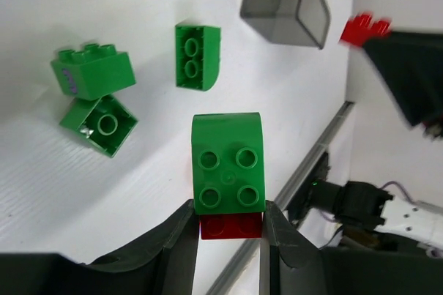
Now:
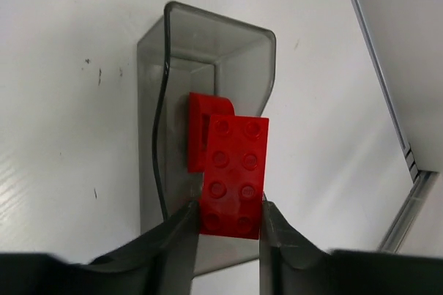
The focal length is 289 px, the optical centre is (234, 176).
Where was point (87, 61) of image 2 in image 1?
out of view
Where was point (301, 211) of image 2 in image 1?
[302, 69]
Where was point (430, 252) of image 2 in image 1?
[339, 160]
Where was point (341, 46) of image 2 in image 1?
out of view
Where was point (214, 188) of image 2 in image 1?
moved
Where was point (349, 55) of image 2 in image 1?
out of view
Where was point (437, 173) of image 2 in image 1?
[354, 103]
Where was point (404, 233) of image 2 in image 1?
[334, 133]
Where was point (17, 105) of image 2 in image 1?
out of view
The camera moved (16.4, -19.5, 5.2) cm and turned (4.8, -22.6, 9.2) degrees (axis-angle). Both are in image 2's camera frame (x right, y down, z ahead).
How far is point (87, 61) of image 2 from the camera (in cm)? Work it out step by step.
Same point in image 1: out of view, so can't triangulate
Estimated depth ≈ 18.9 cm
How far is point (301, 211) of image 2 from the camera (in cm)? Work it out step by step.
Same point in image 1: (302, 69)
Lens distortion: small
Corrected for the turn = (302, 69) rotated by (-4.8, 22.6, -9.2) degrees = (417, 59)
Shift in y = 59 − 211 = -152 px
Pixels from centre = 59 − 176 = -117 px
Depth = (focal length × move down − pixels from centre × move ahead) / shift = (289 × (-19.5) − (-117) × 5.2) / (-152) = (-5635.5 − (-608.4)) / (-152) = -5027.1 / (-152) = 33.1 cm
